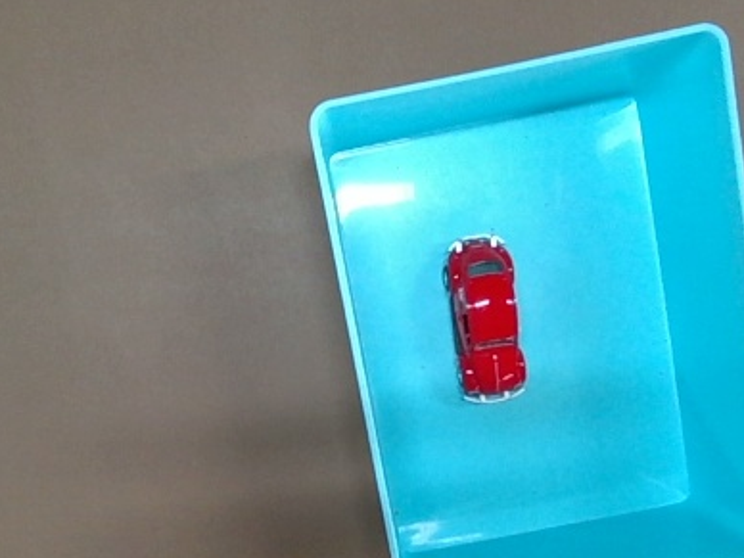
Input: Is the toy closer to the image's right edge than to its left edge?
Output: yes
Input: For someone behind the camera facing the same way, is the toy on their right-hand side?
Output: yes
